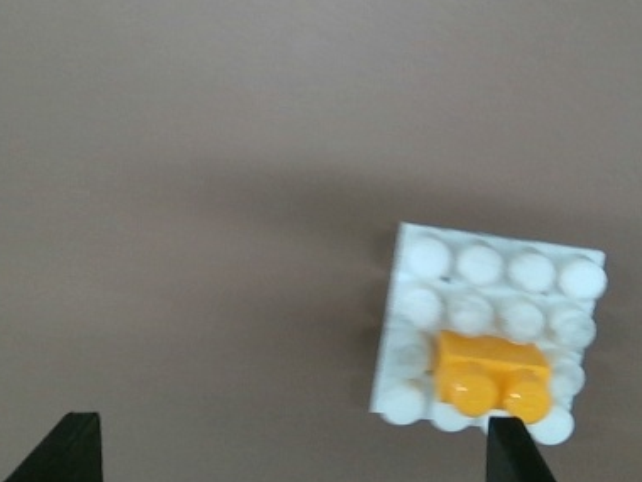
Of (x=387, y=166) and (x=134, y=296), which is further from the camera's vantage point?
(x=134, y=296)

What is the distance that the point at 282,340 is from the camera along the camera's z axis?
1.425 feet

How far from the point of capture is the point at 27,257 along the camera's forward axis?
1.392 feet

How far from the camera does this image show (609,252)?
0.412m

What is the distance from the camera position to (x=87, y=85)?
1.292 ft

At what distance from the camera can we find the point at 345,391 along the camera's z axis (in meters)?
0.443

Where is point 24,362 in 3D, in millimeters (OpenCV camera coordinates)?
(-195, 79, 443)

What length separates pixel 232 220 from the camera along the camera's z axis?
16.28 inches

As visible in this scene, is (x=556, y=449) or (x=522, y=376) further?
(x=556, y=449)

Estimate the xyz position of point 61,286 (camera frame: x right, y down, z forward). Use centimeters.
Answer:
(-16.7, 2.9, 42.8)

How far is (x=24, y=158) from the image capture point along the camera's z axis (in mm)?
407

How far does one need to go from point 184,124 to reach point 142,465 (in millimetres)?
235

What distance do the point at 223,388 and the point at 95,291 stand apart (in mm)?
105

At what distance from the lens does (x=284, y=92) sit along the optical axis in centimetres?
39.1

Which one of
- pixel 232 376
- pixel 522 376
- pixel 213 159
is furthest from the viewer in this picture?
pixel 232 376

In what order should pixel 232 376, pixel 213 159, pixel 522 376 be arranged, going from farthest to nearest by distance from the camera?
1. pixel 232 376
2. pixel 213 159
3. pixel 522 376

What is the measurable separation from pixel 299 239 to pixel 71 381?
181 millimetres

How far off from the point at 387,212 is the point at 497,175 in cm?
7.2

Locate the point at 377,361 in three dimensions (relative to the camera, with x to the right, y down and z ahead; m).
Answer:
(0.037, 0.078, 0.437)

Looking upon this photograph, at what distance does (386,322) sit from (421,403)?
0.055m

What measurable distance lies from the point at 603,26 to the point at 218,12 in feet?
0.753

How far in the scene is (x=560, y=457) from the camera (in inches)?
17.74
